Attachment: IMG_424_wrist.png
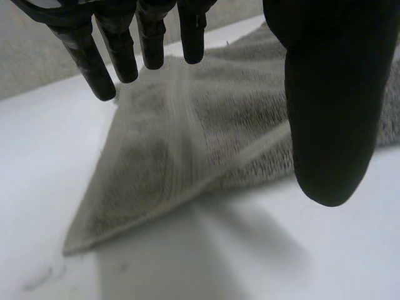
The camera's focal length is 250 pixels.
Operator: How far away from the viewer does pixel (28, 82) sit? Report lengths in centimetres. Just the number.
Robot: 57.3
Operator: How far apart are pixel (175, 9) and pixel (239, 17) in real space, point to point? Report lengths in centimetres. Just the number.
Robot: 20.0
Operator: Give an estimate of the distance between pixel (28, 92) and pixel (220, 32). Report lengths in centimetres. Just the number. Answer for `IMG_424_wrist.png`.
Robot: 50.3
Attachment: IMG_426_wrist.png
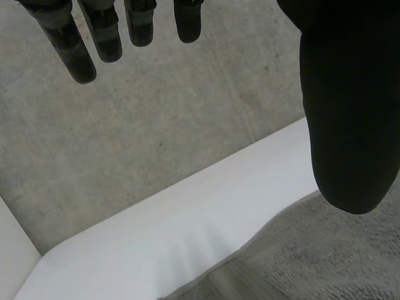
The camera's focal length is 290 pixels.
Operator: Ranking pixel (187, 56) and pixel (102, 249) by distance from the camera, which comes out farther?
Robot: pixel (187, 56)
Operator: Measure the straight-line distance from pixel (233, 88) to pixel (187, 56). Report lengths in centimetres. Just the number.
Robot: 13.2
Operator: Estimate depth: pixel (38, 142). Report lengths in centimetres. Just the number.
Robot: 61.5
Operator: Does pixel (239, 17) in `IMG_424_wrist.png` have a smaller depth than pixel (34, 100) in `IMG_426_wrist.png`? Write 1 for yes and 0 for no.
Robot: 0
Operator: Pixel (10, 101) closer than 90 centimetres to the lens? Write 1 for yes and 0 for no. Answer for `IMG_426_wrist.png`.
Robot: 1
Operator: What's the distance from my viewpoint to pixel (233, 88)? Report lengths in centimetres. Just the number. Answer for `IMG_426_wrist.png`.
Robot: 68.0
